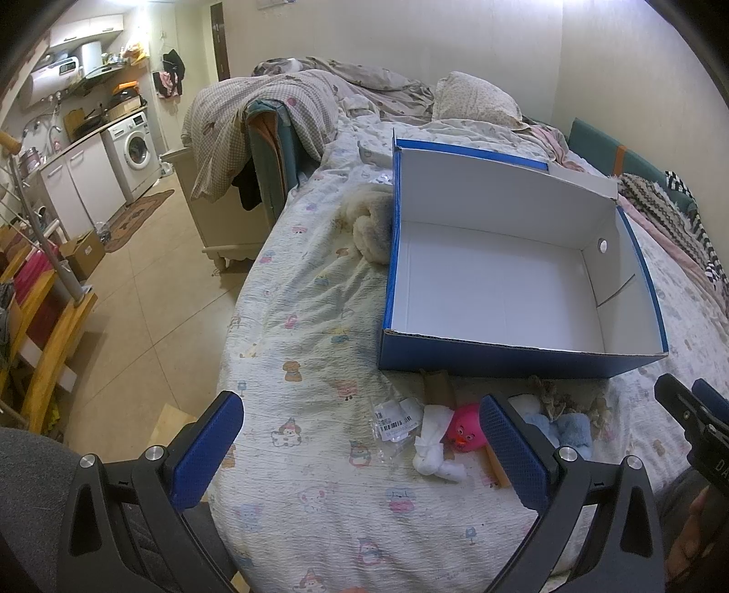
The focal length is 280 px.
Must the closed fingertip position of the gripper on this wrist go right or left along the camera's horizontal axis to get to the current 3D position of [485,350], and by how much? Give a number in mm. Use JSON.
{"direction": "right", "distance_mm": 94}

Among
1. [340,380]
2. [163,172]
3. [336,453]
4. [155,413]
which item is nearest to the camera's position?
[336,453]

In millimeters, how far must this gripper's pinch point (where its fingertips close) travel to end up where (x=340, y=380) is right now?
158

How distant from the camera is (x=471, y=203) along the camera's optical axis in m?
0.339

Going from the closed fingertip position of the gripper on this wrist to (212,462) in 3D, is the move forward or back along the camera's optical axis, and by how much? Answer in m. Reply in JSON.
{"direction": "back", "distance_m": 0.055}

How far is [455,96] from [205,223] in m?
1.166

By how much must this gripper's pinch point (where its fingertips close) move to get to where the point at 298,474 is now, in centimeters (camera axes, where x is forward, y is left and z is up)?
(8.5, 5.6, -11.1)

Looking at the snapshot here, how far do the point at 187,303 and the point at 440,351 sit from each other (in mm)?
1122

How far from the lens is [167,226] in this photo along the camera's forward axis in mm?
1442

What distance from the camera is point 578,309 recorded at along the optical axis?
31.7 centimetres

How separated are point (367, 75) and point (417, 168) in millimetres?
1353

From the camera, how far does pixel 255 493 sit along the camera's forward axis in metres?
0.196

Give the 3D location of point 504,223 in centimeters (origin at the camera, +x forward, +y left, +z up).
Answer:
(35.7, -20.8, 12.6)

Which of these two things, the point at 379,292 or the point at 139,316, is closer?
the point at 379,292

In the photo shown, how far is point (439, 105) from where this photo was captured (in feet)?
3.150

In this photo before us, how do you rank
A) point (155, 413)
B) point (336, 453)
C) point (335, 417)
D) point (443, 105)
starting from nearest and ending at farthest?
point (336, 453) → point (335, 417) → point (155, 413) → point (443, 105)

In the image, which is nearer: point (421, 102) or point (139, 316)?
point (139, 316)

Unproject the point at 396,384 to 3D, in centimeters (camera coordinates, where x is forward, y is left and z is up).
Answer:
(28.1, -3.6, -7.6)

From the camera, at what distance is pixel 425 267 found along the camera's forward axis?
1.166ft

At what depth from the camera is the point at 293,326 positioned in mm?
328

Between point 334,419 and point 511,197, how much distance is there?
345 millimetres

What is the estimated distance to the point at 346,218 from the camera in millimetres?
427

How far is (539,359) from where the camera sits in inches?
7.93

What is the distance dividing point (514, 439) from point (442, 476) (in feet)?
0.551

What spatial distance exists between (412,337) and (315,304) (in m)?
0.183

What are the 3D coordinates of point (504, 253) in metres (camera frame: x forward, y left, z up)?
(0.361, -0.205, 0.082)
